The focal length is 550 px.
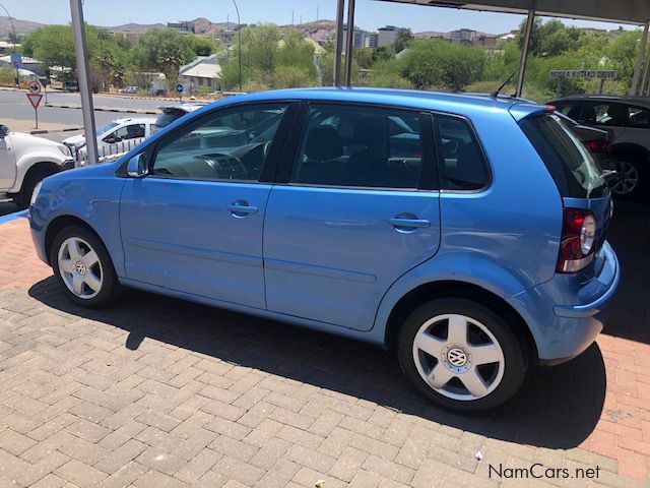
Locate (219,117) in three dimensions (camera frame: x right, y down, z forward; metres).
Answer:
(-0.71, -0.85, 3.71)

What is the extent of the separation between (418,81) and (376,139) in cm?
3676

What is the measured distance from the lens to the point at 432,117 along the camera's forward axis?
303 cm

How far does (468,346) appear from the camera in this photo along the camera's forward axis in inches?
116

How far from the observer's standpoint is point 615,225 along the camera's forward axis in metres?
7.56

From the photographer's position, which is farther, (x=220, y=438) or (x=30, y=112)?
(x=30, y=112)

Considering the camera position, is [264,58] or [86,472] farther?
[264,58]

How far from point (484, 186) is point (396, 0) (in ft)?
29.0

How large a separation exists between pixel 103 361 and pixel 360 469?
190 cm

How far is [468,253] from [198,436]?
66.6 inches

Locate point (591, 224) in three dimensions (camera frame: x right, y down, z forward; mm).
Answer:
(1335, -99, 2758)

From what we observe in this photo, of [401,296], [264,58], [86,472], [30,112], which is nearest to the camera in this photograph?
[86,472]

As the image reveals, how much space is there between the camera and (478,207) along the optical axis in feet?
9.21

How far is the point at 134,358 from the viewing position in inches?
144

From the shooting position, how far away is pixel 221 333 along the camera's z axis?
13.2ft

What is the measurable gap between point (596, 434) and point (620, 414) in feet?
0.98

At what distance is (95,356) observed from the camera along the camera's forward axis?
365 cm

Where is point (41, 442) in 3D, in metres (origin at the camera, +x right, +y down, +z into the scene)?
(-1.43, 1.00, 2.78)

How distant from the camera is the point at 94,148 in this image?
21.6 feet

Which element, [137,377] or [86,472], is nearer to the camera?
[86,472]

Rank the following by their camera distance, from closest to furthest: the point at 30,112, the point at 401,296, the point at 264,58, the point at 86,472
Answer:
1. the point at 86,472
2. the point at 401,296
3. the point at 30,112
4. the point at 264,58

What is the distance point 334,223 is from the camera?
123 inches

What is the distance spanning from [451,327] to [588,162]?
1.31 metres
